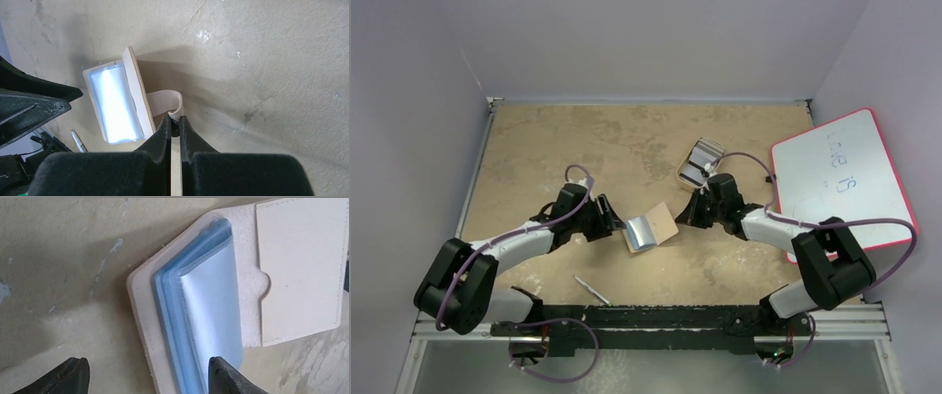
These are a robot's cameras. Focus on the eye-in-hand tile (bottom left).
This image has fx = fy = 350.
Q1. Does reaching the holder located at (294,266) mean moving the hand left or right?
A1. right

